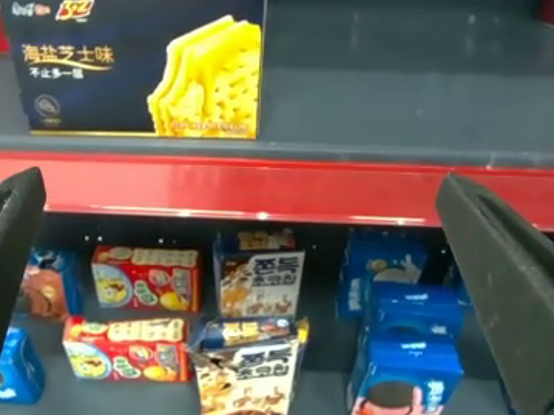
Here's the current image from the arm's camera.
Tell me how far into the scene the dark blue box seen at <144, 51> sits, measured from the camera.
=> 12.1 inches
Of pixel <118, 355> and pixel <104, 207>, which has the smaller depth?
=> Pixel <104, 207>
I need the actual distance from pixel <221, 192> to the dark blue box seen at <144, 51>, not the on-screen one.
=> 4.1 inches
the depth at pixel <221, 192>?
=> 13.5 inches
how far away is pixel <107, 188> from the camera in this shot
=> 13.3 inches
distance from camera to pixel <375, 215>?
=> 14.0 inches
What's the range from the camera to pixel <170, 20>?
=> 11.7 inches
